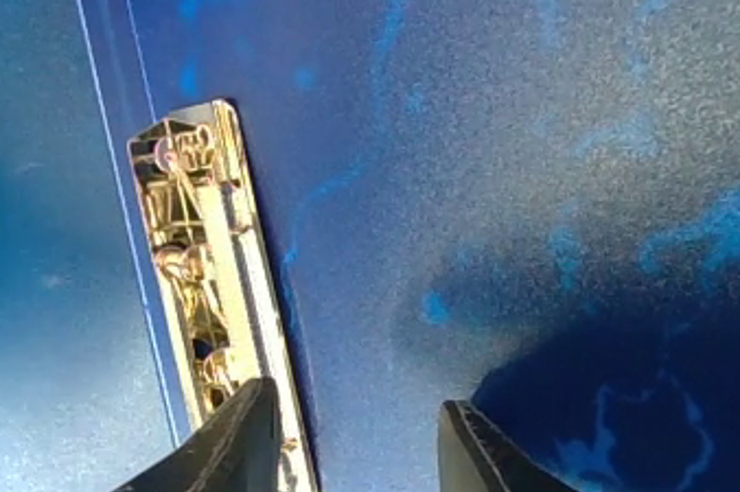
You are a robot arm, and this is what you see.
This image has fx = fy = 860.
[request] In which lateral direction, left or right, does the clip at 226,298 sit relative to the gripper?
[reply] left
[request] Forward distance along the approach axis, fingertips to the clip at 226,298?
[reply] 40 mm
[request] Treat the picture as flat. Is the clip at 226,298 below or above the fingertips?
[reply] above
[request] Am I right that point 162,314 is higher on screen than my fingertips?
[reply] yes
